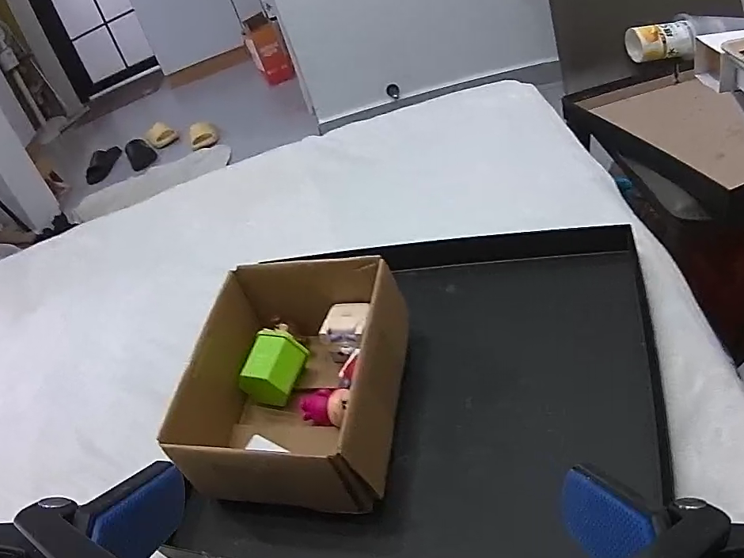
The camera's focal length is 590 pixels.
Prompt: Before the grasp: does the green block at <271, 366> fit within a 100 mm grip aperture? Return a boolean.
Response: true

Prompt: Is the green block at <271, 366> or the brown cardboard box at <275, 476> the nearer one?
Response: the brown cardboard box

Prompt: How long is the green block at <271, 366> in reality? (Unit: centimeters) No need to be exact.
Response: 7 cm

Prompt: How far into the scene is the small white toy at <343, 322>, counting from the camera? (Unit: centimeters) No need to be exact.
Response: 53 cm

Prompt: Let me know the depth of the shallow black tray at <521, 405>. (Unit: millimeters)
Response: 483 mm

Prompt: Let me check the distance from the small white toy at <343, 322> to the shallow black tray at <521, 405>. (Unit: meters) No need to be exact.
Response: 0.17 m

